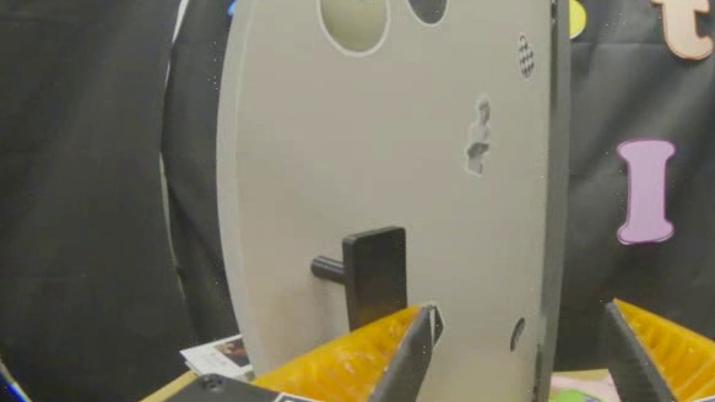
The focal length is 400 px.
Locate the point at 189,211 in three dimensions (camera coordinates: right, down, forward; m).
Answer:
(-0.540, 0.048, 1.193)

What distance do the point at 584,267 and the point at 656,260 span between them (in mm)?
220

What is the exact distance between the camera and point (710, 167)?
0.791 m

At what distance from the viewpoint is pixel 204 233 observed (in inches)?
46.53

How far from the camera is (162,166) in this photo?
121.1 cm

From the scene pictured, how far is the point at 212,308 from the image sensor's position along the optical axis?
48.21 inches

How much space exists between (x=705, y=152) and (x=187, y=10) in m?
1.718

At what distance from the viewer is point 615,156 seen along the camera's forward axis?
902 millimetres

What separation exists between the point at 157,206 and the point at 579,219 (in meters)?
1.266

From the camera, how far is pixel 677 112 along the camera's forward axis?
809 mm

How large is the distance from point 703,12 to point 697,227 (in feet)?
2.514

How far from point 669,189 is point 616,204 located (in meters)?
0.167

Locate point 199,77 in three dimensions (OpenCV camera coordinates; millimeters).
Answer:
(-523, -402, 1135)

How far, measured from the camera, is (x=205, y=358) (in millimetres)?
775

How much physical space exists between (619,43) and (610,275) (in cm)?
77.0

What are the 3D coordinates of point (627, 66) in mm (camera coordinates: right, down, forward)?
(710, -424, 852)

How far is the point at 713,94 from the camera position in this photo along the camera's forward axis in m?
0.753

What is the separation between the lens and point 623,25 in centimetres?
83.6
